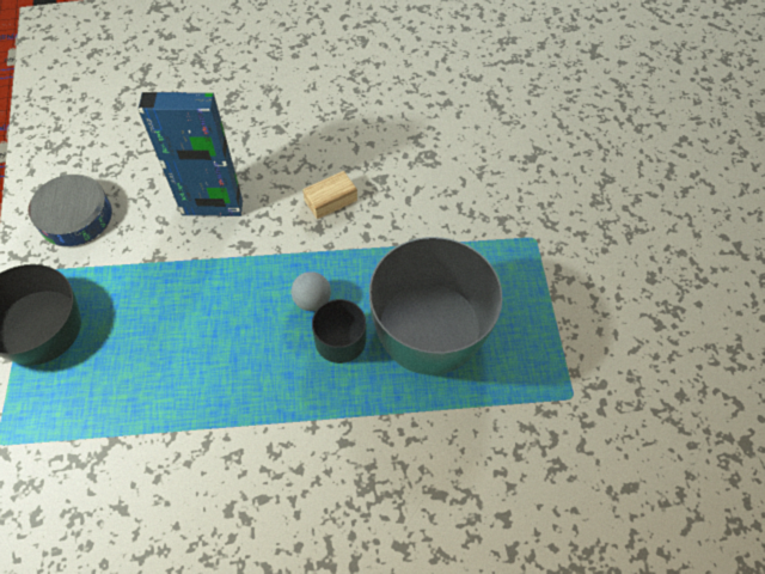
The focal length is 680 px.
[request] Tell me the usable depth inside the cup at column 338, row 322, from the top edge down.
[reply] about 3.4 cm
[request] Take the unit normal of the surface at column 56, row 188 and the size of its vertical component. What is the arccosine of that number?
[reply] about 0°
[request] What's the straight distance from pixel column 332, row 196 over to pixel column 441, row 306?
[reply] about 18.4 cm
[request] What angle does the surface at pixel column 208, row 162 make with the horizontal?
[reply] about 90°
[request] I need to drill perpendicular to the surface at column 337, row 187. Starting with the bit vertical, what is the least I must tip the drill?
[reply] about 0°
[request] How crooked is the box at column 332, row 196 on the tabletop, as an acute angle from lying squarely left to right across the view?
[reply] about 31°
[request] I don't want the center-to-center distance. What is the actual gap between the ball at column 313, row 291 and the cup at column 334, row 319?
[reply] about 0.8 cm
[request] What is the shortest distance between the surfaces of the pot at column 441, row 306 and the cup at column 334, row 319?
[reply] about 0.7 cm
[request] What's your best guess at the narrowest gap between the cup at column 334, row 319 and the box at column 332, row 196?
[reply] about 13.3 cm
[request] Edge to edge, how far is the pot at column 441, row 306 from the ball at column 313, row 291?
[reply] about 5.1 cm
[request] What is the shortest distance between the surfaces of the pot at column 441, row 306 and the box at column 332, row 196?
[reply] about 12.8 cm
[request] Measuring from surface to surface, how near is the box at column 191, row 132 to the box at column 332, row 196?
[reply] about 7.4 cm
